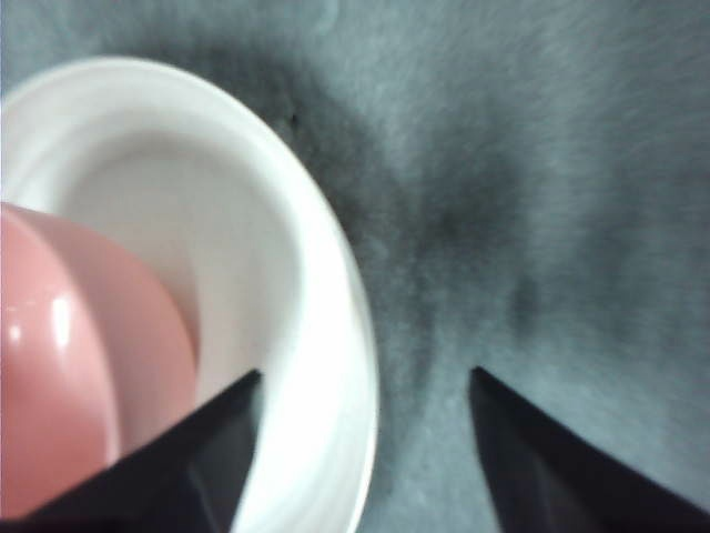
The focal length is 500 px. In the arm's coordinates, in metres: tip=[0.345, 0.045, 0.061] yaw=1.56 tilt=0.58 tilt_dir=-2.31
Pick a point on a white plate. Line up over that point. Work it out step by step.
White plate: pixel (131, 149)
Where the gripper would land: (422, 358)
Error right in the image ≈ -0.117 m
Error up in the image ≈ 0.075 m
Image right, in the arm's axes = (cos(yaw), sin(yaw)) = (cos(1.56), sin(1.56)) = (0.011, 1.000)
Image up, in the arm's axes = (-sin(yaw), cos(yaw)) = (-1.000, 0.011)
Move = error right × image right + error up × image up = -0.117 × (0.011, 1.000) + 0.075 × (-1.000, 0.011) = (-0.076, -0.116) m
Goal = tip + move = (0.345, 0.045) + (-0.076, -0.116) = (0.269, -0.071) m
Distance to move = √((-0.076)² + (-0.116)²) = 0.139 m
Lined up already (within 0.02 m)? 0.139 ≥ 0.02, so no
